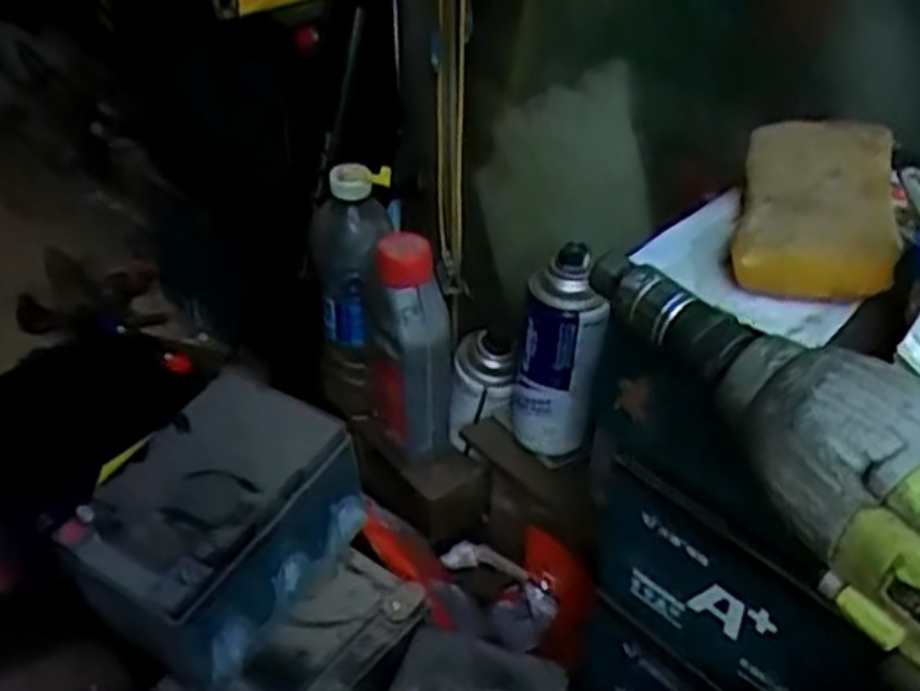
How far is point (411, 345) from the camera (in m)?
0.78
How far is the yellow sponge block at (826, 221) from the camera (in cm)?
40.1
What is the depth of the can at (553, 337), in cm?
74.1
